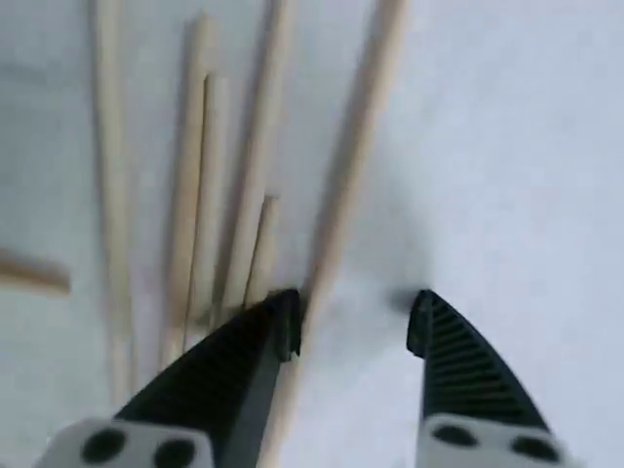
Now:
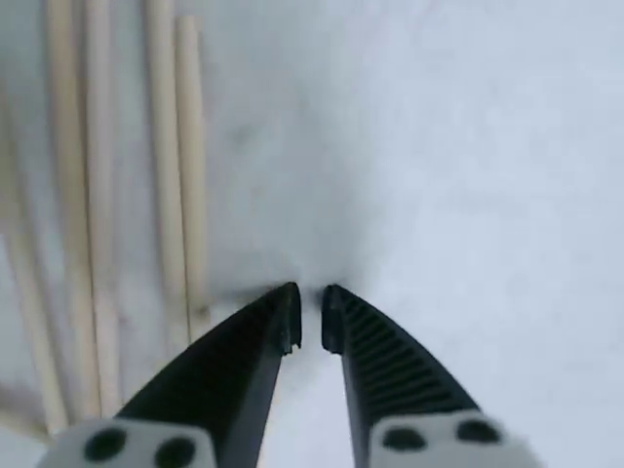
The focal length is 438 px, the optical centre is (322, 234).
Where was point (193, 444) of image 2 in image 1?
on the gripper
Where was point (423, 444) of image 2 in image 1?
on the gripper
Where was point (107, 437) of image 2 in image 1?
on the gripper
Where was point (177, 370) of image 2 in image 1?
on the gripper
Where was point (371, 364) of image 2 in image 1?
on the gripper
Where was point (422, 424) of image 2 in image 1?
on the gripper
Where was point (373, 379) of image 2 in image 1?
on the gripper
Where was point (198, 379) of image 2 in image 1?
on the gripper
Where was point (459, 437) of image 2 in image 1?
on the gripper
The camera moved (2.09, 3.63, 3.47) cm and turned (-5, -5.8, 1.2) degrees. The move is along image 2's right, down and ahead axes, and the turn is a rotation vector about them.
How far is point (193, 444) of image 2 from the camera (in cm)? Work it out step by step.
In image 1: it moves with the camera, so can't triangulate
Depth: about 7.4 cm
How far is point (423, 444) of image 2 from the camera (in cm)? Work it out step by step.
In image 1: it moves with the camera, so can't triangulate
Depth: about 7.5 cm
